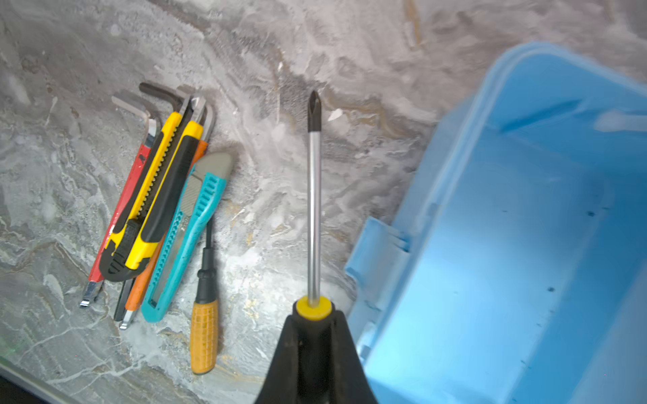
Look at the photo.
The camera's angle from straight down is 3 degrees.
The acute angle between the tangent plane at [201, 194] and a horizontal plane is 6 degrees.
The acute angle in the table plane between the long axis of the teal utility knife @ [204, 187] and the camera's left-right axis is 63 degrees.
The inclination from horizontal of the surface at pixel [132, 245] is 3 degrees.
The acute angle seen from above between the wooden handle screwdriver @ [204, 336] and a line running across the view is 90 degrees.
